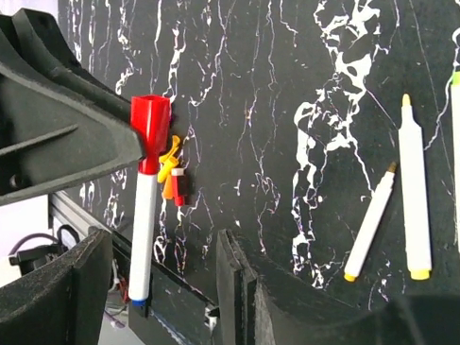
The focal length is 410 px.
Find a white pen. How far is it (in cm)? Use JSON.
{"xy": [381, 195], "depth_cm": 26.5}
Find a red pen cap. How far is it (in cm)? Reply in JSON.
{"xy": [150, 116], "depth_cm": 17.0}
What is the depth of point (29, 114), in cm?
19.5
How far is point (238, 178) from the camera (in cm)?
38.3
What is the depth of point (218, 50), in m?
0.39
